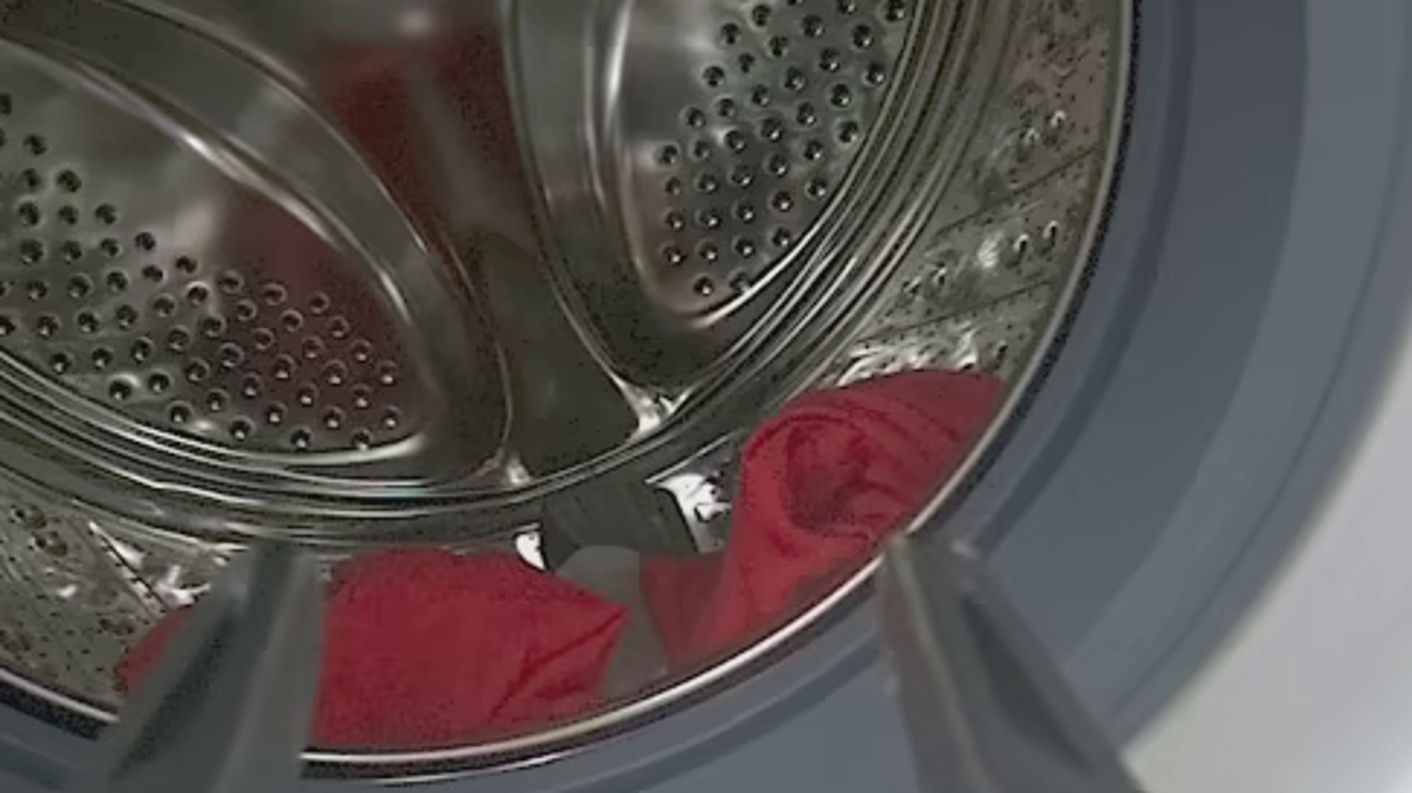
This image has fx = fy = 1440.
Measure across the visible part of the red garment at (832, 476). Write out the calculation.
Actual span ≈ 12.1 cm
Edges: (663, 638), (943, 372)
Span in pixels = √((943 - 663)² + (638 - 372)²) = 386 px
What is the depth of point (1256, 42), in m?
0.242
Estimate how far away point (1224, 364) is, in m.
0.267
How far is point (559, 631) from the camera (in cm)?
45.3
